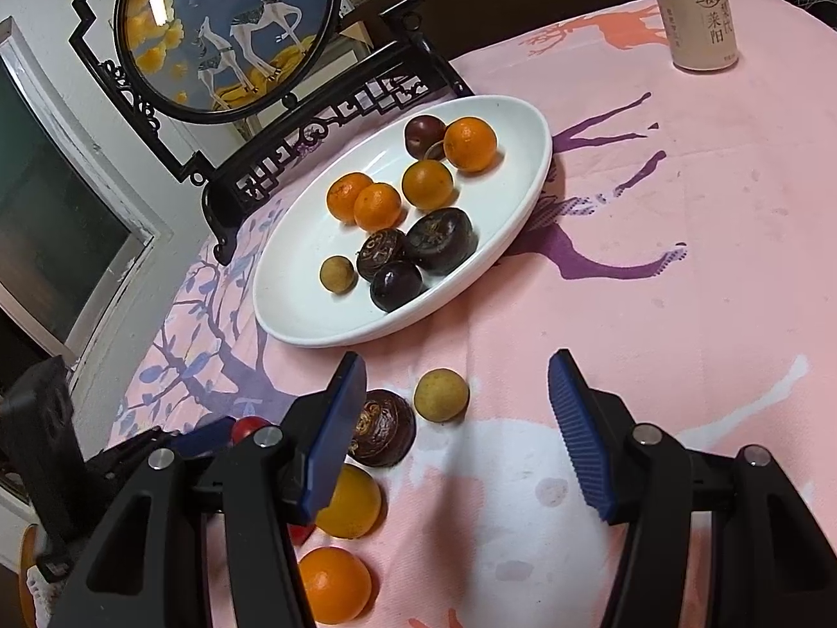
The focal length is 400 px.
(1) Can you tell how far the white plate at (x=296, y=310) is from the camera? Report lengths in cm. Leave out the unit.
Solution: 27.6
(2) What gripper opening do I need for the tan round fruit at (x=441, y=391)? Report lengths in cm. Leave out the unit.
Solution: 2.4
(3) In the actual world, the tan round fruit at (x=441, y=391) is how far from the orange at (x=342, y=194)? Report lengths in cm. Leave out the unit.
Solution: 20.5
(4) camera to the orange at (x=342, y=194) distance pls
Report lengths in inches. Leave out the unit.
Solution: 12.4
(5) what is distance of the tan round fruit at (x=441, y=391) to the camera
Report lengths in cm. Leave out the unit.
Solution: 17.0
